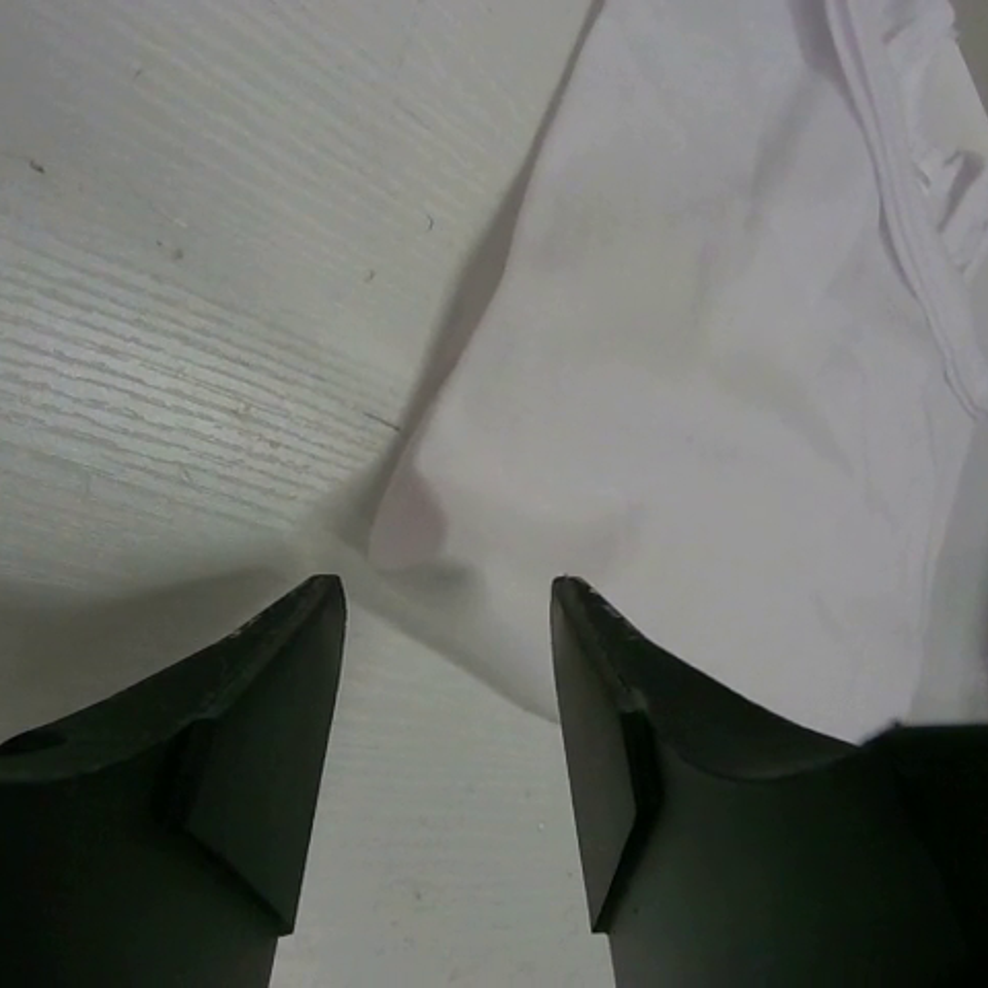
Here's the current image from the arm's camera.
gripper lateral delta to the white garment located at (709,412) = right 8.1cm
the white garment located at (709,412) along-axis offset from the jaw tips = 10.2cm
